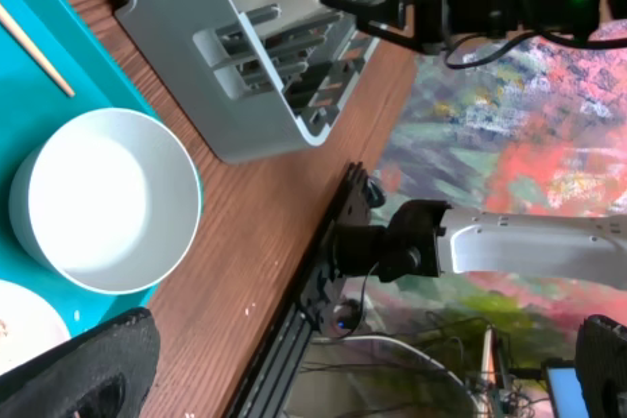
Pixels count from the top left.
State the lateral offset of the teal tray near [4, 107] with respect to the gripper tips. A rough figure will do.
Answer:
22 centimeters to the left to line up with the teal tray near [4, 107].
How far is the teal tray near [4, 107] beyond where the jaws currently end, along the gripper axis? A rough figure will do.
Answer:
19 centimeters in the pointing direction.
